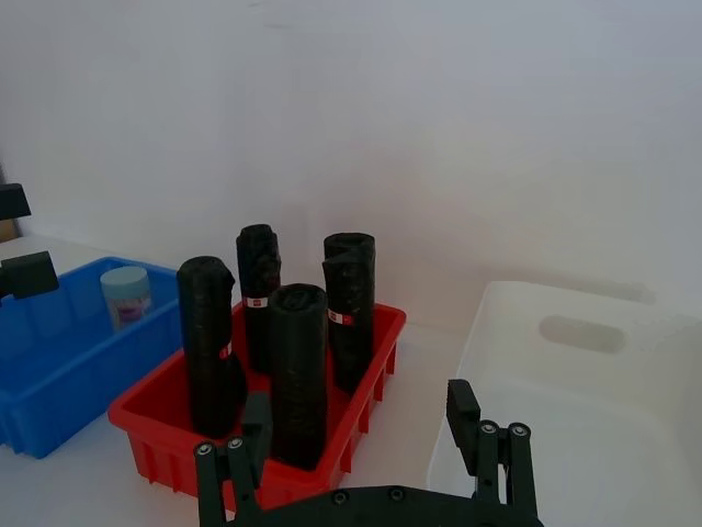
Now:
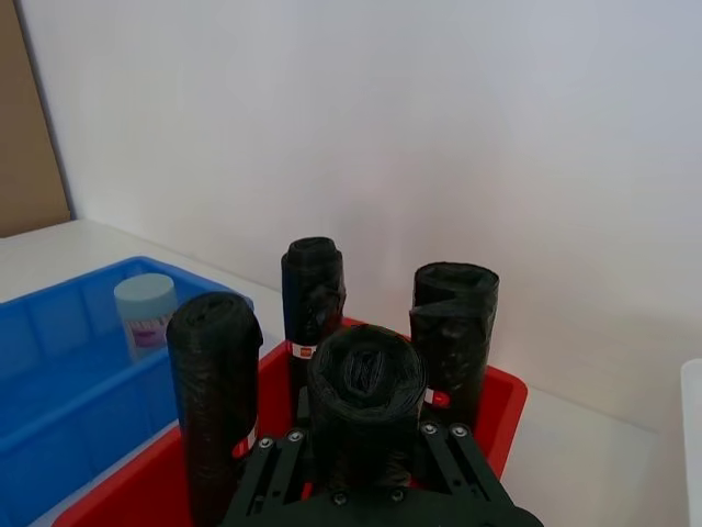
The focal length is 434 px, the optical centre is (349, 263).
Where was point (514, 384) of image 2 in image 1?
[397, 313]
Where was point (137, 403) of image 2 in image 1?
[135, 353]
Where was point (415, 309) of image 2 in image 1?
[325, 260]
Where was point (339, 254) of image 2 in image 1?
[274, 235]
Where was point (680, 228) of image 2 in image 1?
[490, 206]
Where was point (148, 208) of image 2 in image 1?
[101, 219]
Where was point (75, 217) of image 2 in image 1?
[21, 235]
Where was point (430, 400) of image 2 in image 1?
[341, 321]
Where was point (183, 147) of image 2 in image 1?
[134, 166]
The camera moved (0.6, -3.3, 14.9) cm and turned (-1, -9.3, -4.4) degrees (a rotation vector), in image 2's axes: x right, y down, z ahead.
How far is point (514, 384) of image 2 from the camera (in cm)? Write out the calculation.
Match in image 1: (397, 313)
Lens distortion: small
Without the rotation = (397, 313) rotated by (1, 9.3, 4.4) degrees = (466, 313)
Disparity in y = 313 - 384 = -71 px
Pixels from centre = 313 - 263 = 50 px
Depth = (focal length * move down - pixels from centre * move ahead) / disparity = (434 * (-3.3) - 50 * 14.9) / (-71) = (-1432.2 - 745) / (-71) = -2177.2 / (-71) = 30.7 cm
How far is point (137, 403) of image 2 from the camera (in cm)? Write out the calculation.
Match in image 1: (135, 353)
Lens distortion: small
Without the rotation = (135, 353) rotated by (1, 9.3, 4.4) degrees = (212, 327)
Disparity in y = 327 - 403 = -76 px
Pixels from centre = 327 - 263 = 64 px
Depth = (focal length * move down - pixels from centre * move ahead) / disparity = (434 * (-3.3) - 64 * 14.9) / (-76) = (-1432.2 - 953.6) / (-76) = -2385.8 / (-76) = 31.4 cm
